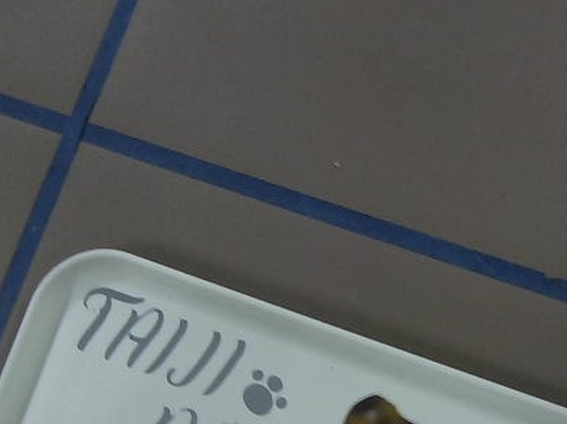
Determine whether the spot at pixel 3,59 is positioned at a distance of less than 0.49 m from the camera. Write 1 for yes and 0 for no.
1
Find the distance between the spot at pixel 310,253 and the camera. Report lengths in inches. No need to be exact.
~12 in
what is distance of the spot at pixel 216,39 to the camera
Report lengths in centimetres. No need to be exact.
~33 cm
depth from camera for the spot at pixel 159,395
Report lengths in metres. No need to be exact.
~0.29 m
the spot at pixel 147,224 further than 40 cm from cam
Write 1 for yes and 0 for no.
0
